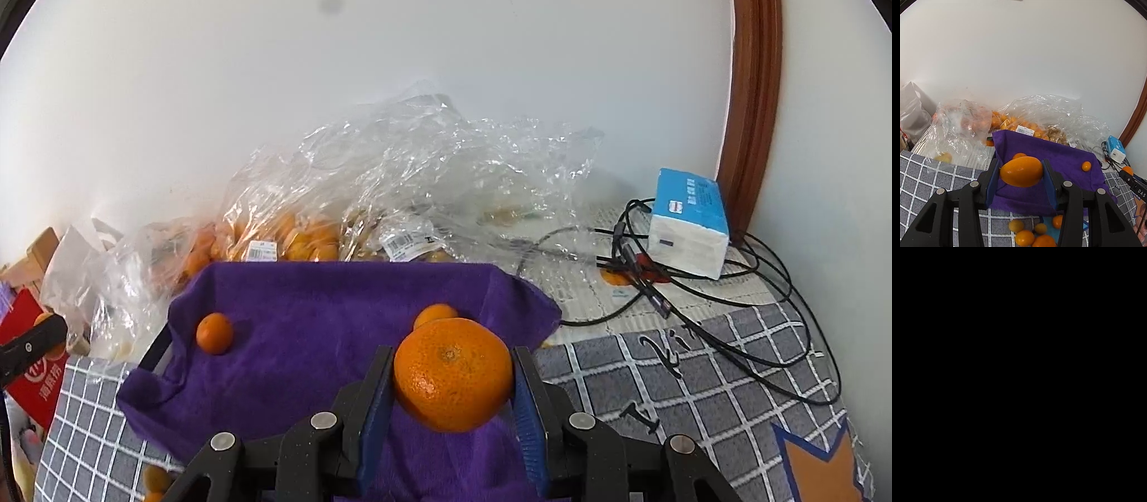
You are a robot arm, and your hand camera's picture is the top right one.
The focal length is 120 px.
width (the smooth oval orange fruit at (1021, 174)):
0.037 m
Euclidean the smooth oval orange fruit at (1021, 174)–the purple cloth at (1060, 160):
0.277 m
